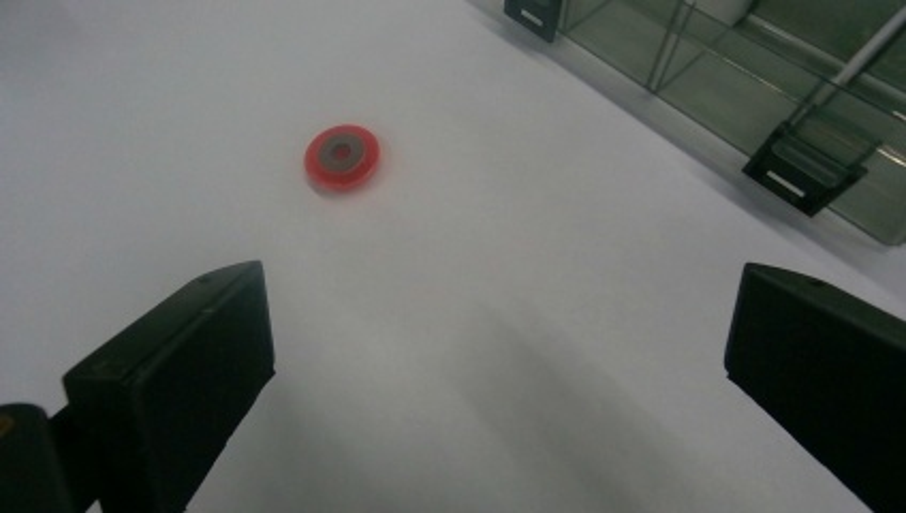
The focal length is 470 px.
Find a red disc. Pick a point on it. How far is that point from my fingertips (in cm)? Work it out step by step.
Where the fingertips would meet: pixel (488, 283), depth ~ 11.2 cm
Red disc: pixel (345, 150), depth ~ 17.9 cm
Ahead = object depth - fingertip depth = 17.9 - 11.2 = 6.7 cm
Right of the fingertips ~ -5.0 cm
Down from the fingertips ~ -4.7 cm
Total distance = sqrt(ahead**2 + right**2 + down**2) = sqrt(6.7**2 + (-5.0)**2 + (-4.7)**2) = 9.6 cm
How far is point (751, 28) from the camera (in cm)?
19.3
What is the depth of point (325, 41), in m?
0.212
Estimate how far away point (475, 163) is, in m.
0.179
